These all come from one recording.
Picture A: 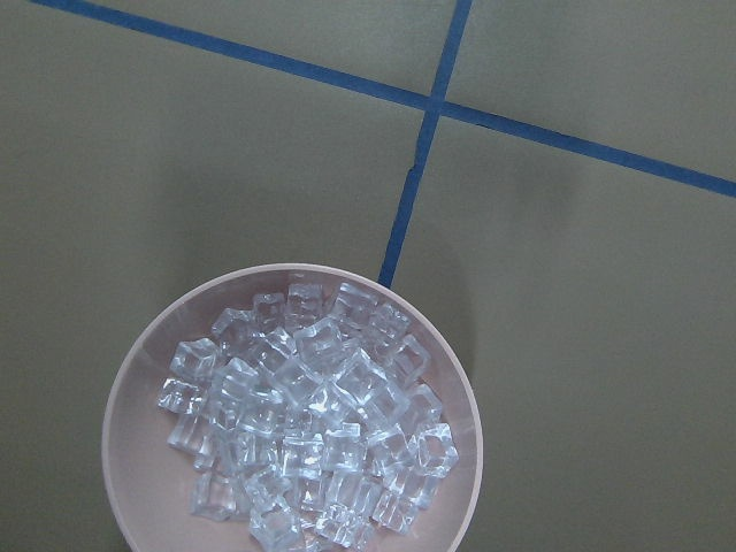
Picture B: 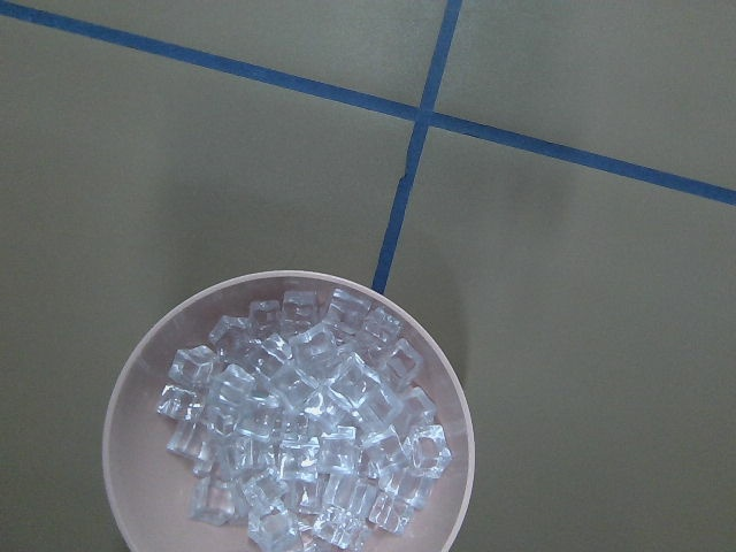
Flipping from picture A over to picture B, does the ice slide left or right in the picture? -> left
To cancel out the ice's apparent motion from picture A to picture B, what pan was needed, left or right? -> left
